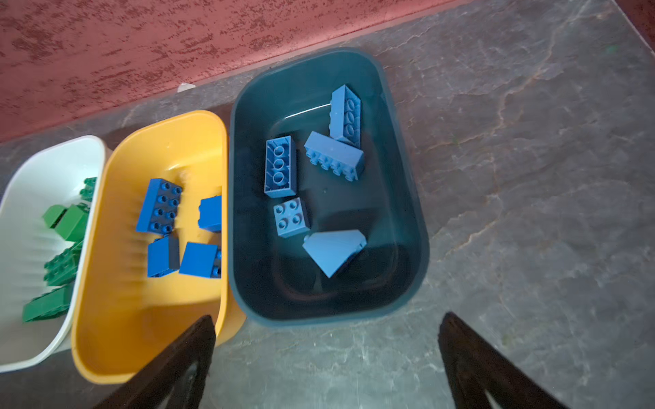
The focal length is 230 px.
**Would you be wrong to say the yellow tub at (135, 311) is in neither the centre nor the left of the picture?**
yes

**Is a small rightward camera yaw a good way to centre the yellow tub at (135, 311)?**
no

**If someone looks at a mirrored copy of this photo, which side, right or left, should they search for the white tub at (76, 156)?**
right

